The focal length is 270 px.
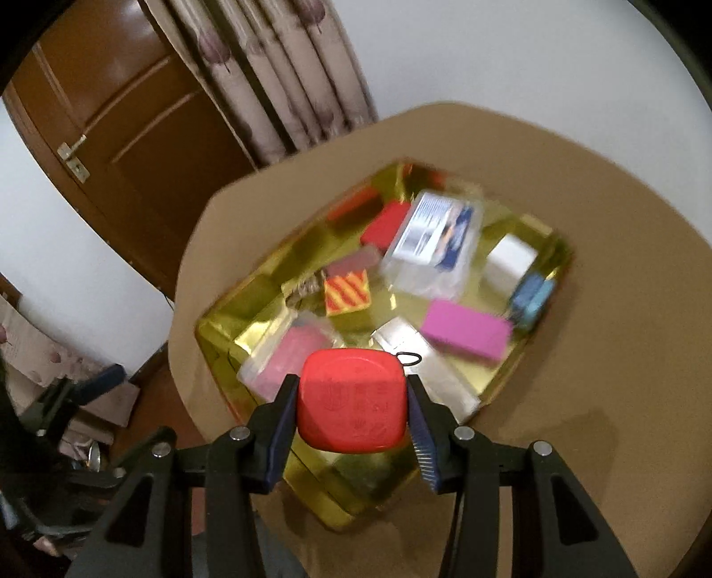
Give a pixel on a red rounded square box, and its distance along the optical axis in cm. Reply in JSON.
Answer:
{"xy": [353, 400], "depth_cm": 10.4}

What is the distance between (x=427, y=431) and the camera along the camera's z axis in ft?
0.254

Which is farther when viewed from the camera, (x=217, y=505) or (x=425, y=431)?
(x=425, y=431)

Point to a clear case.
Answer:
[434,242]

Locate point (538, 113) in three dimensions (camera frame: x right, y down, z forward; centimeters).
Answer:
(32.5, -32.5, 31.3)

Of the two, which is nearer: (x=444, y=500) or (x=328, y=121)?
(x=444, y=500)

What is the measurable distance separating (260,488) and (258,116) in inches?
34.75

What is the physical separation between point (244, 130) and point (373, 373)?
856mm

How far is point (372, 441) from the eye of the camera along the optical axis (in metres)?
0.098

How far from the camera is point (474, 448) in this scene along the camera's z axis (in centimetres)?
6.5

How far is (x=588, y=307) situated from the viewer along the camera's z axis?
18.6cm

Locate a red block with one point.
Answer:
[385,225]

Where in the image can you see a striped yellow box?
(347, 294)

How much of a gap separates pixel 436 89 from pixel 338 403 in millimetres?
641

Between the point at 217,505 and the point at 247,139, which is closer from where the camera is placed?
the point at 217,505

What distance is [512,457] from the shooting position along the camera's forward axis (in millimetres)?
64

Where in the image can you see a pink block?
[465, 329]

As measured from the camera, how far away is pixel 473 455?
62 millimetres

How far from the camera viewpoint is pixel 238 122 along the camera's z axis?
65.1 cm

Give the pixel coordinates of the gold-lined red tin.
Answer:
(223, 338)

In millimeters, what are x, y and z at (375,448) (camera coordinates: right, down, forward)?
(9, 61, 99)

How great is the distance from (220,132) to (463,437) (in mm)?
959

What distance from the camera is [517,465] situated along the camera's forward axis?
0.060m
